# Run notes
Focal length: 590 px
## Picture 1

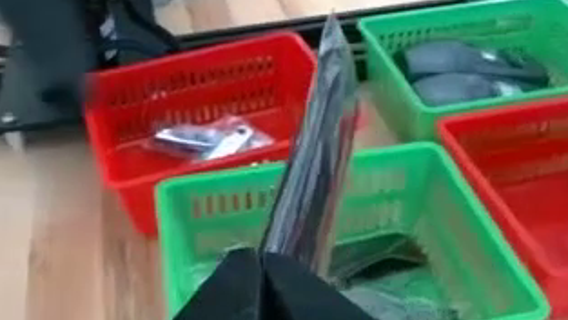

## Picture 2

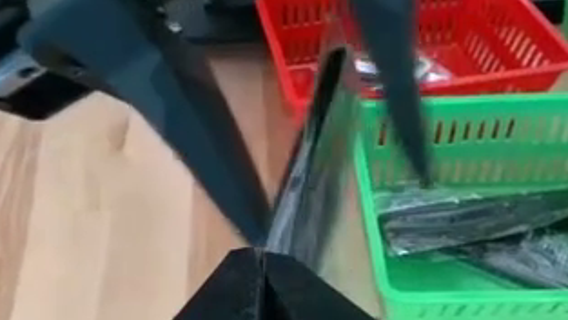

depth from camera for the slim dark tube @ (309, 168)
13.2 cm.
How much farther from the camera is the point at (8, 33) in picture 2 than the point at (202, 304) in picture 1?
7.2 cm.
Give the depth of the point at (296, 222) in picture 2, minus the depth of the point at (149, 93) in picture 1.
-27.7 cm.
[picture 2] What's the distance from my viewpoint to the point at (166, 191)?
33.4 cm.
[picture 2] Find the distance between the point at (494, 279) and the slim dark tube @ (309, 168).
19.7 cm.
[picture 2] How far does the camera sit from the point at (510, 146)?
32.0 cm.
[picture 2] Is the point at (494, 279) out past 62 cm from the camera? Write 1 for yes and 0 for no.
0
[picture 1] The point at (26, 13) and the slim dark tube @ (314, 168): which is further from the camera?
The slim dark tube @ (314, 168).
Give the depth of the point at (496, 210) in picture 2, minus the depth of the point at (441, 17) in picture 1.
-13.4 cm.
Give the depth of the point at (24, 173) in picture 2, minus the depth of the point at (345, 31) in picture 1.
-16.1 cm.
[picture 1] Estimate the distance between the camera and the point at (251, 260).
9.9 cm.
